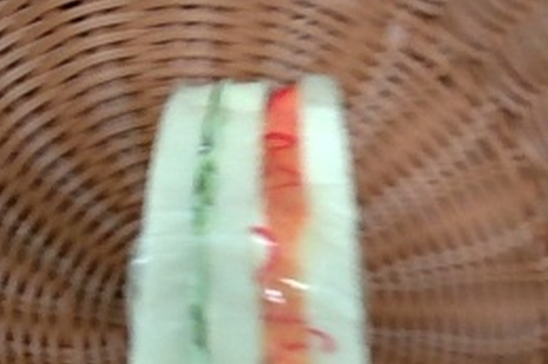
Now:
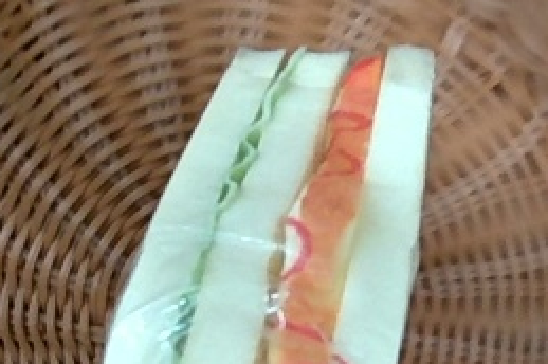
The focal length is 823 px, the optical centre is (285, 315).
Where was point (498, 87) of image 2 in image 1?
[444, 77]
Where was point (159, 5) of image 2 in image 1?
[106, 23]
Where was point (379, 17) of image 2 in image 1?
[323, 18]
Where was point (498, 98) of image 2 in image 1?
[446, 87]
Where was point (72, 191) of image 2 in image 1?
[32, 213]
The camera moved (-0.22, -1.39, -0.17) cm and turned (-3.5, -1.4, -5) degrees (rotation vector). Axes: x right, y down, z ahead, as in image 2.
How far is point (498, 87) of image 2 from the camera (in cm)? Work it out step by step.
Match in image 1: (444, 77)
Lens distortion: small
Corrected for the turn = (444, 77) rotated by (3.5, 1.4, 5) degrees = (491, 36)
Disparity in y = 36 - 87 = -51 px
Pixels from centre = 36 - 315 = -279 px
Depth = (focal length * move down - pixels from centre * move ahead) / disparity = (823 * (-1.39) - (-279) * (-0.17)) / (-51) = (-1143.97 - 47.43) / (-51) = -1191.4 / (-51) = 23.4 cm
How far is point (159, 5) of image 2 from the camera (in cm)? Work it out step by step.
Match in image 1: (106, 23)
Lens distortion: small
Corrected for the turn = (106, 23) rotated by (3.5, 1.4, 5) degrees = (152, -47)
Disparity in y = -47 - 5 = -52 px
Pixels from centre = -47 - 315 = -362 px
Depth = (focal length * move down - pixels from centre * move ahead) / disparity = (823 * (-1.39) - (-362) * (-0.17)) / (-52) = (-1143.97 - 61.54) / (-52) = -1205.51 / (-52) = 23.2 cm
